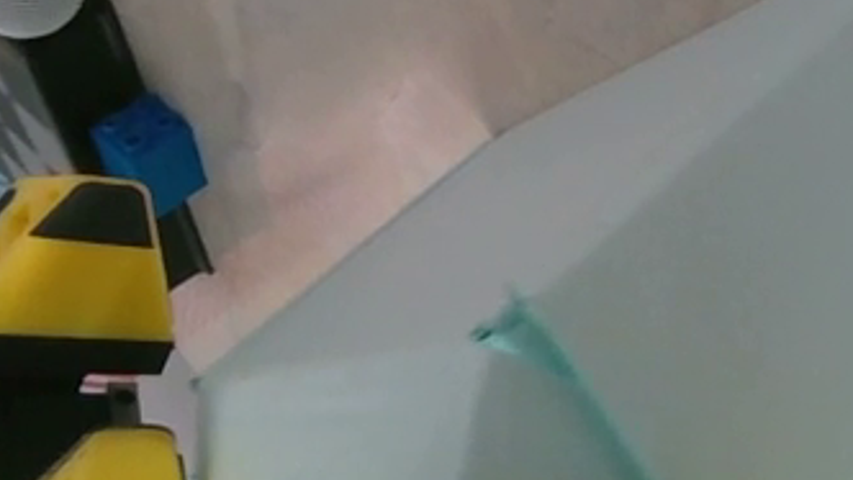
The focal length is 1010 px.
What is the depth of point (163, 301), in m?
0.27
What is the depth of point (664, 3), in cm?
20.1
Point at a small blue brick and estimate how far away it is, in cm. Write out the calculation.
Position in the image: (142, 145)
Edges: (124, 109), (180, 204)
Apparent size = √((180 - 124)² + (204 - 109)²) = 110 px
Actual size ≈ 4.9 cm
Depth = focal length · actual size / apparent size = 1010 · 4.9 / 110 = 45.0 cm
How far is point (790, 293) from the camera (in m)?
0.11
